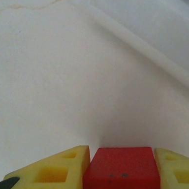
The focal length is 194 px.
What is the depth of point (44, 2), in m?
0.118
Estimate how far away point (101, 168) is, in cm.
8.1
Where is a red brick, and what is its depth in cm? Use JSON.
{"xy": [119, 174], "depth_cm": 7.6}
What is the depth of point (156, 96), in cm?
11.3
